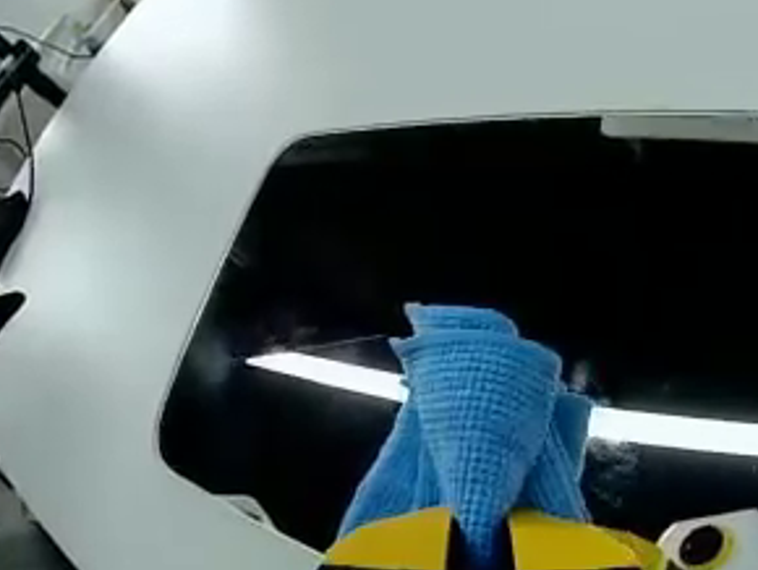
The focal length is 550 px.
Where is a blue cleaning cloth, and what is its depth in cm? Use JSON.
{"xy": [484, 440], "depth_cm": 10.2}
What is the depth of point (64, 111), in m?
0.591
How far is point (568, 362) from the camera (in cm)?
14.1
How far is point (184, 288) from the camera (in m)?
0.241
